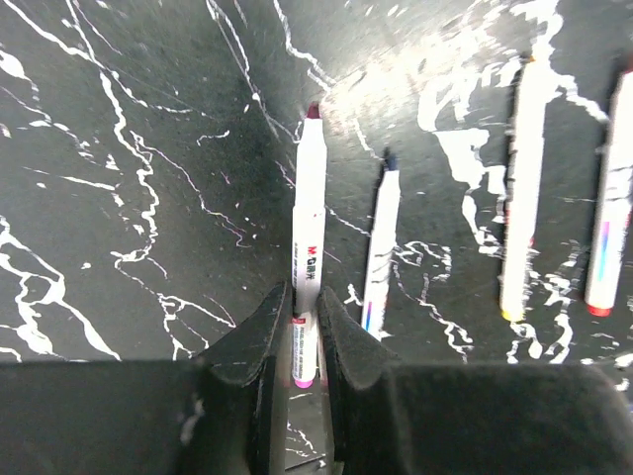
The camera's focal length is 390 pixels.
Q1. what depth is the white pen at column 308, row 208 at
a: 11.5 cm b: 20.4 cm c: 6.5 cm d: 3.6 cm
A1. a

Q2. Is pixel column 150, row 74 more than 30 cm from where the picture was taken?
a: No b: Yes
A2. a

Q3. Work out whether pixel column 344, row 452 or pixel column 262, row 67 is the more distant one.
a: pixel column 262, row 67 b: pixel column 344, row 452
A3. a

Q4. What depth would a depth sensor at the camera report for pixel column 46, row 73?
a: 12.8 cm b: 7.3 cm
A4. a

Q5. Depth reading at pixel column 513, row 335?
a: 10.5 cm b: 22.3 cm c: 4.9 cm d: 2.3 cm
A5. b

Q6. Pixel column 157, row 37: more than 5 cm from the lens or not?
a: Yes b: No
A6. a

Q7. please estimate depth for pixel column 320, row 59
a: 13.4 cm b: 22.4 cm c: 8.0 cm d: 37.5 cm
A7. a

